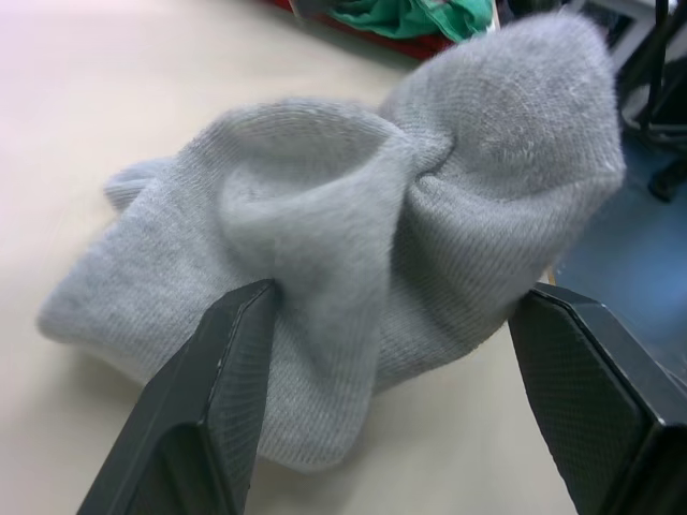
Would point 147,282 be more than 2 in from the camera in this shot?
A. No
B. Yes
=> B
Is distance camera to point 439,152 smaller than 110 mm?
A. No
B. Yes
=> B
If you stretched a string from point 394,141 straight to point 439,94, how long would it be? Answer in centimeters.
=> 1.5 cm
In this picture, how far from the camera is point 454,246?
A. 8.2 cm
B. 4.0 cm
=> A
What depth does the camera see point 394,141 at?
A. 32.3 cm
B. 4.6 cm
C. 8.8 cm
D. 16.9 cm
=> C
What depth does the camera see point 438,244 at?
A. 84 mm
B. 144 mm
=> A
